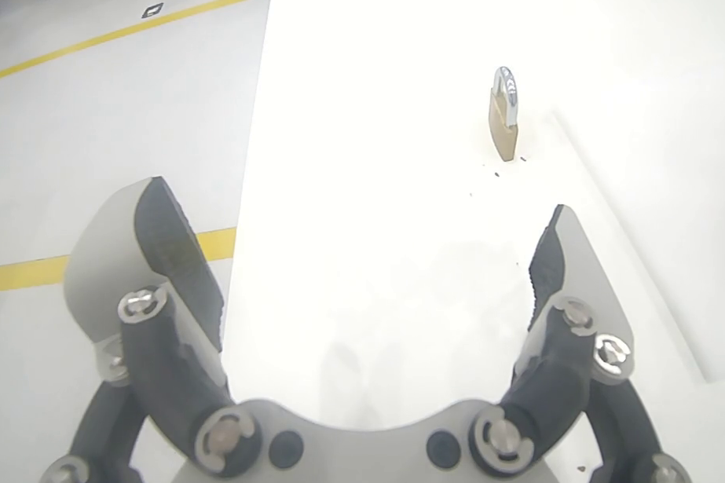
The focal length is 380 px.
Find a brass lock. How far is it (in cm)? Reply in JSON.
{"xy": [503, 104], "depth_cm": 25.0}
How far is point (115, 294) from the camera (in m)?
0.085
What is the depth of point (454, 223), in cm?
26.4
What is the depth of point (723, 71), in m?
0.277
